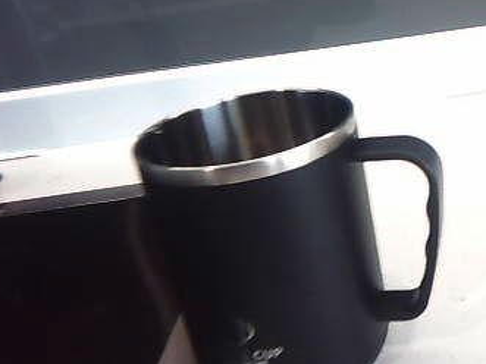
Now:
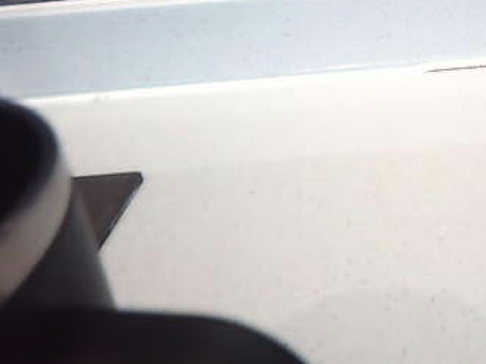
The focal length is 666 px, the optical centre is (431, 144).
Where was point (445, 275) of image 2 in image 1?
[459, 197]
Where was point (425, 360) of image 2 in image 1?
[451, 230]
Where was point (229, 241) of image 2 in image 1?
hidden
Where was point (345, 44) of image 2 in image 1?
[382, 83]
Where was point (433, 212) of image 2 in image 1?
[450, 171]
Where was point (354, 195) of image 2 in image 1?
[401, 167]
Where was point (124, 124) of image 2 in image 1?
hidden
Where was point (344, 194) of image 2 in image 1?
[394, 167]
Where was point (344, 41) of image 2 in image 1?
[380, 81]
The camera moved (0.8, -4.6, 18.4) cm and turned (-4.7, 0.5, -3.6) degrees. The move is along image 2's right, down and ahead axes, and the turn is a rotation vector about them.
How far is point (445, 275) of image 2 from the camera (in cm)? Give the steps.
In image 1: (459, 197)
Lens distortion: small
Without the rotation = (459, 197) rotated by (4.7, -0.5, 3.6) degrees = (451, 144)
Shift in y = 144 − 275 = -131 px
Pixels from centre = 144 − 144 = 0 px
Depth = (focal length × move down − pixels from centre × move ahead) / shift = (666 × (-4.6) − 0 × 18.4) / (-131) = (-3063.6 − 0) / (-131) = -3063.6 / (-131) = 23.4 cm
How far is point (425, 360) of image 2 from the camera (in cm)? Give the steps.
In image 1: (451, 230)
Lens distortion: small
Without the rotation = (451, 230) rotated by (4.7, -0.5, 3.6) degrees = (441, 176)
Shift in y = 176 − 360 = -184 px
Pixels from centre = 176 − 144 = 32 px
Depth = (focal length × move down − pixels from centre × move ahead) / shift = (666 × (-4.6) − 32 × 18.4) / (-184) = (-3063.6 − 588.8) / (-184) = -3652.4 / (-184) = 19.9 cm
